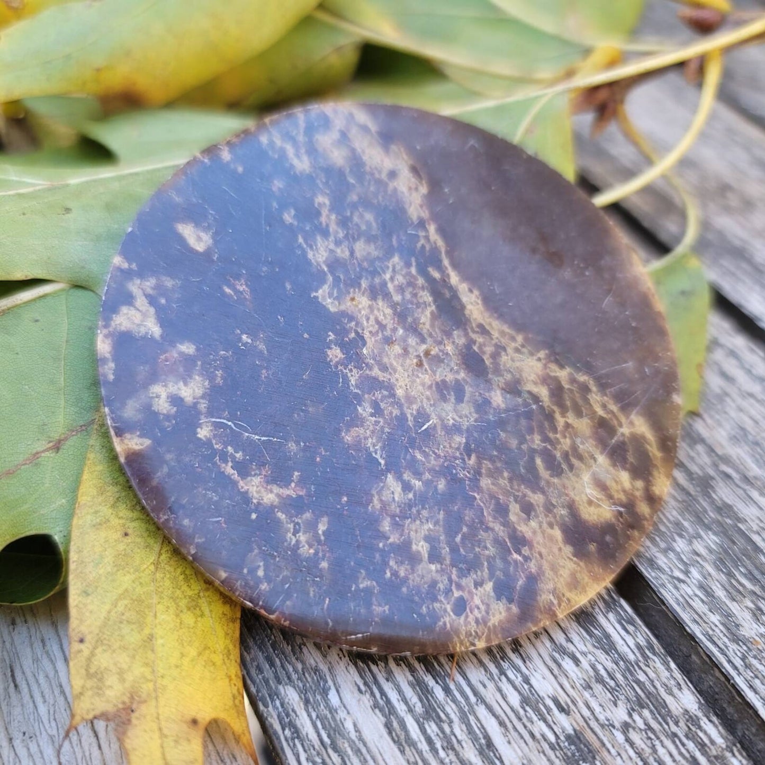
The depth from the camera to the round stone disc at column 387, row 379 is 14.8 centimetres.
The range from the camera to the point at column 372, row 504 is 14.1 centimetres.
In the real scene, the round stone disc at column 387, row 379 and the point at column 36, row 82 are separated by 7.3 centimetres, point to point.
